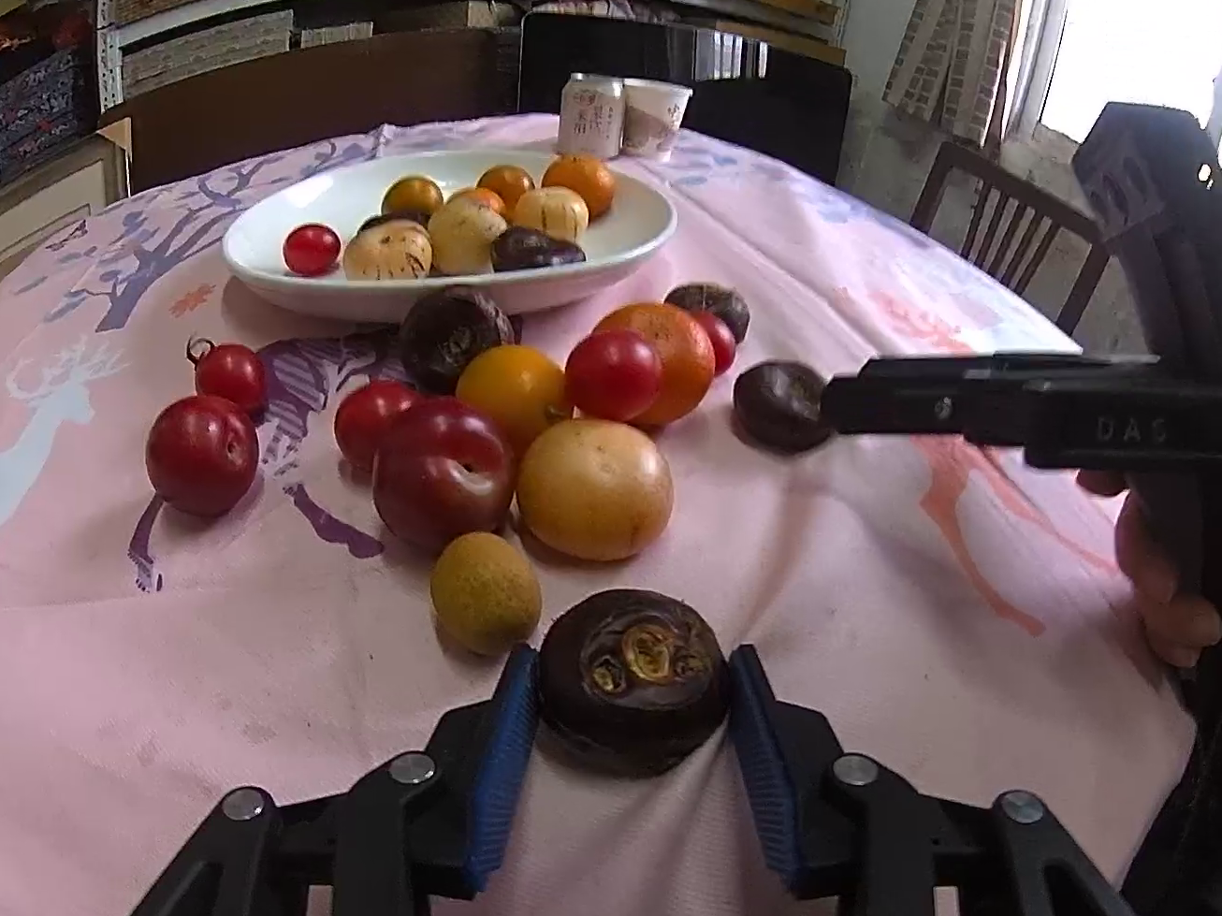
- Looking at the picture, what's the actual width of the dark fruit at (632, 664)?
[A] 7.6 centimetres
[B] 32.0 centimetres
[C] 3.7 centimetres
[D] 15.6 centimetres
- [C] 3.7 centimetres
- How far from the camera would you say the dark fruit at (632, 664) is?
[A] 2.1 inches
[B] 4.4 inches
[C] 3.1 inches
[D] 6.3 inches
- [B] 4.4 inches
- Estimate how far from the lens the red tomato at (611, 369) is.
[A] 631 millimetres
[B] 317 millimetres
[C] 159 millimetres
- [C] 159 millimetres
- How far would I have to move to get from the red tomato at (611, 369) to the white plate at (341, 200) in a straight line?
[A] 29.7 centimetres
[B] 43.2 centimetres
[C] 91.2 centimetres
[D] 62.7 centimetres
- [A] 29.7 centimetres
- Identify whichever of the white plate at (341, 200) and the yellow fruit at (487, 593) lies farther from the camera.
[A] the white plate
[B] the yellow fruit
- [A] the white plate
